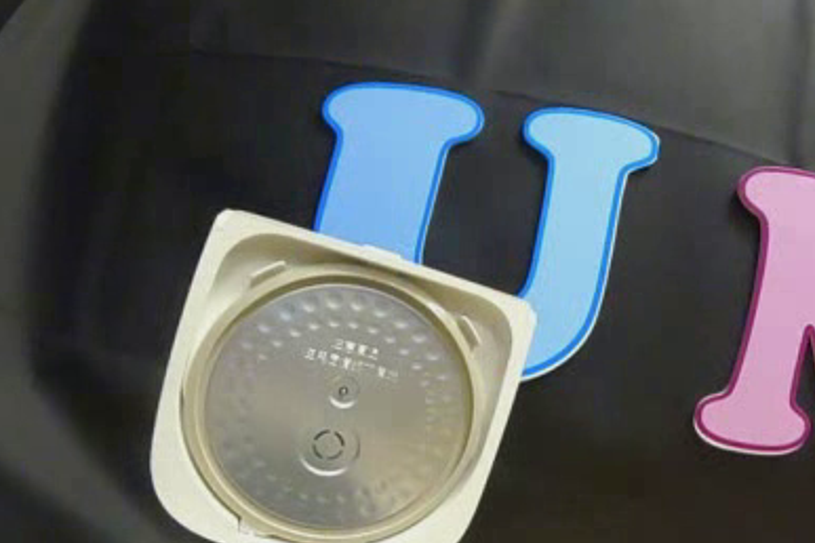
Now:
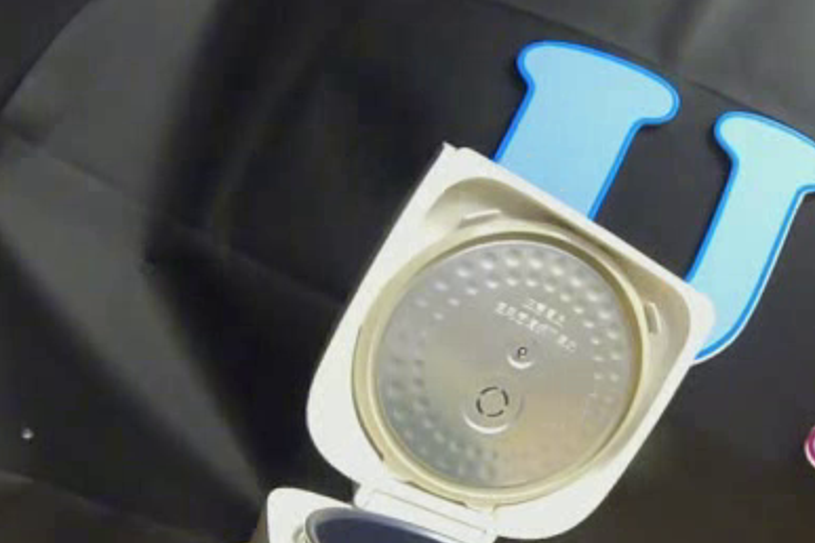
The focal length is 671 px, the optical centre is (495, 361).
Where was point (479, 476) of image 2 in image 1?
[338, 519]
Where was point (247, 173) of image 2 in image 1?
[102, 271]
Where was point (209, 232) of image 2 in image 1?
[82, 337]
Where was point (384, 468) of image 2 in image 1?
[242, 526]
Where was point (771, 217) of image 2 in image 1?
[599, 204]
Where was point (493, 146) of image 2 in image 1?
[314, 197]
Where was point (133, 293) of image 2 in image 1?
[28, 403]
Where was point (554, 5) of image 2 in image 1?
[348, 48]
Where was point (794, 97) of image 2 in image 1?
[601, 82]
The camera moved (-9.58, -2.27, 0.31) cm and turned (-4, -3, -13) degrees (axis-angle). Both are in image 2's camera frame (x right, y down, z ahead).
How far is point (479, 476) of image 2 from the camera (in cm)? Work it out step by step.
In image 1: (338, 519)
Lens distortion: too large to triangulate
Estimated depth ≈ 46.2 cm
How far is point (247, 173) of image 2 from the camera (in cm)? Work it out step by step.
In image 1: (102, 271)
Lens distortion: too large to triangulate
Estimated depth ≈ 64.9 cm
